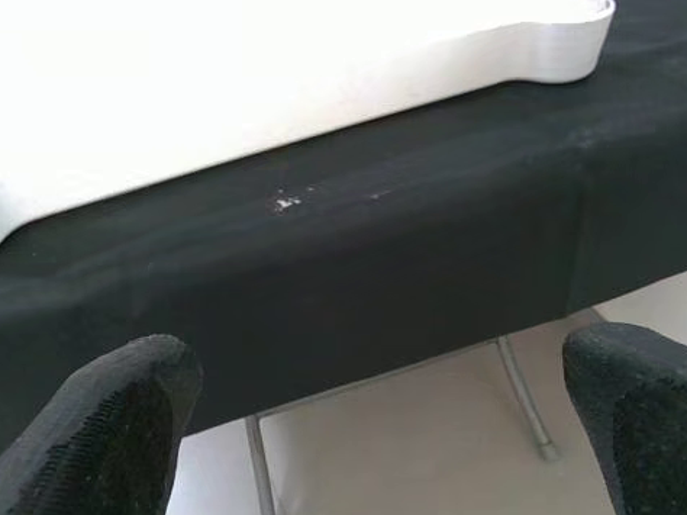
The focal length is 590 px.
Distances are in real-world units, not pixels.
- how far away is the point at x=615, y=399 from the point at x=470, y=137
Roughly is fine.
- Roughly 8 in.
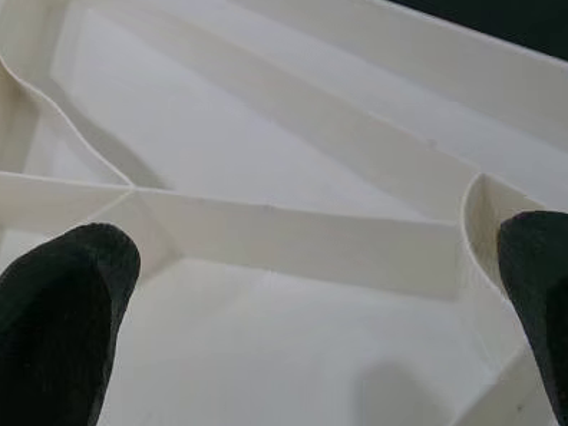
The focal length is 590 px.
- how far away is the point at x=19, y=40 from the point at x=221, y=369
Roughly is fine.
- Roughly 9 in.
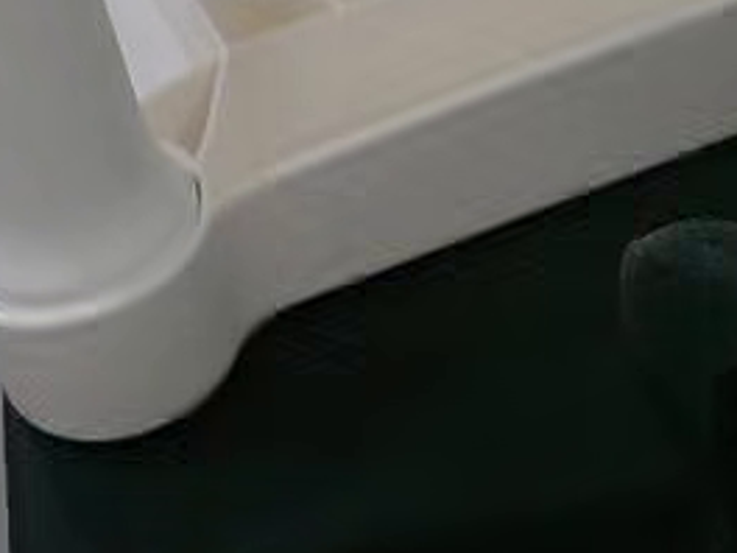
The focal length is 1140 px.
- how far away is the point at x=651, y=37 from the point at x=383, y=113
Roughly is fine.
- Roughly 2 in.
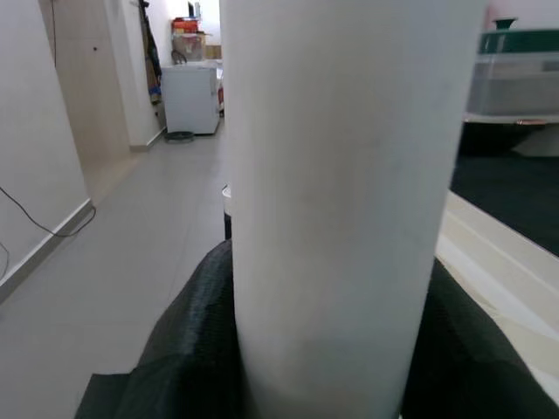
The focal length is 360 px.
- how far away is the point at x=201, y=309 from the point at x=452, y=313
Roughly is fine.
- Roughly 2 in.
